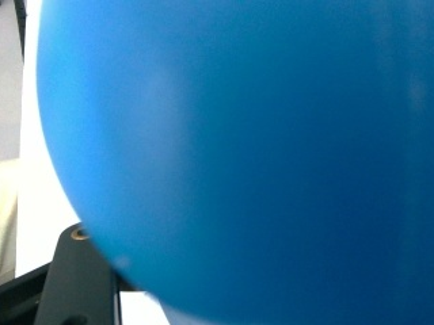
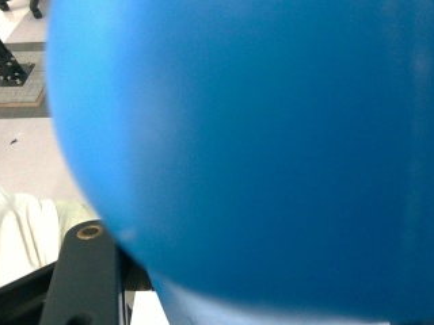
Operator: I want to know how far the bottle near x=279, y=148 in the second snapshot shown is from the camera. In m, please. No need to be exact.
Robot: 0.06 m.
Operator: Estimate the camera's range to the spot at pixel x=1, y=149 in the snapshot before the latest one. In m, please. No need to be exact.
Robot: 1.12 m.
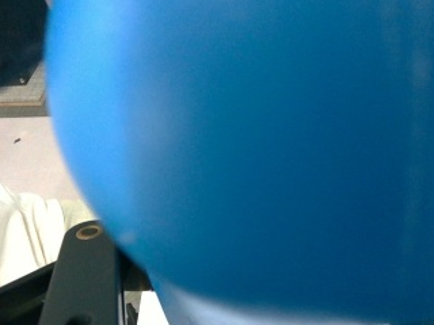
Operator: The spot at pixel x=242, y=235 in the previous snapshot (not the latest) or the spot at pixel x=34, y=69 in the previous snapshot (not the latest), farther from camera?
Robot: The spot at pixel x=34, y=69 in the previous snapshot (not the latest).
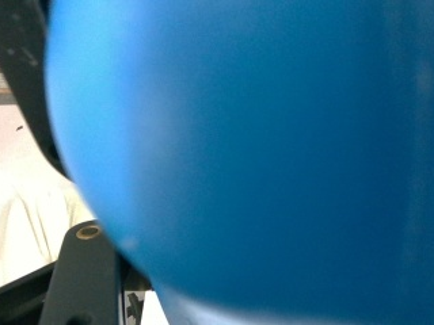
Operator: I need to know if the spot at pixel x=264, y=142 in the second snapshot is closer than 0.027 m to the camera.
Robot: No.
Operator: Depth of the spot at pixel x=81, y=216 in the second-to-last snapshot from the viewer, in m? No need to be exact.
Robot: 0.42 m.
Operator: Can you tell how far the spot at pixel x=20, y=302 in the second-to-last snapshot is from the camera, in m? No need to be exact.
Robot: 0.07 m.
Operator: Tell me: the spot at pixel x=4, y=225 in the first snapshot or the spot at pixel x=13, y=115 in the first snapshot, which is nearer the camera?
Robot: The spot at pixel x=4, y=225 in the first snapshot.
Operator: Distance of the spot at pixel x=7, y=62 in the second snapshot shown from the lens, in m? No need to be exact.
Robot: 1.73 m.
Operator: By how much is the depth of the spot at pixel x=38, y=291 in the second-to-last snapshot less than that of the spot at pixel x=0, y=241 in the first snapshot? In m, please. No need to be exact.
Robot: 0.27 m.
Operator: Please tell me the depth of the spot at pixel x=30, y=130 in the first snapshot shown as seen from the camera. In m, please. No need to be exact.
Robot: 0.25 m.
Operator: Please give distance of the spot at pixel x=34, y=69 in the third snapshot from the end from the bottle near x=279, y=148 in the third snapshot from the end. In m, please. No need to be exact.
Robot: 2.13 m.
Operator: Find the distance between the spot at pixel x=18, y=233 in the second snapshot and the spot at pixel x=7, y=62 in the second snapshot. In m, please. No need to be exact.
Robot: 1.82 m.
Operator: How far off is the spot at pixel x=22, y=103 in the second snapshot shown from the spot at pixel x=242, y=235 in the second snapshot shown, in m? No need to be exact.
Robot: 1.90 m.
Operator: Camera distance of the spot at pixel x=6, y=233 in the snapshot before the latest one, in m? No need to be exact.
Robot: 0.36 m.
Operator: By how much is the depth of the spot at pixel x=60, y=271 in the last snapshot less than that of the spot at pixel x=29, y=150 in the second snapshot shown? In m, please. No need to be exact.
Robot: 1.31 m.
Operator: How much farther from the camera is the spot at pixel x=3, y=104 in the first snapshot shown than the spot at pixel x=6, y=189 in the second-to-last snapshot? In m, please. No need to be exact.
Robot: 0.88 m.
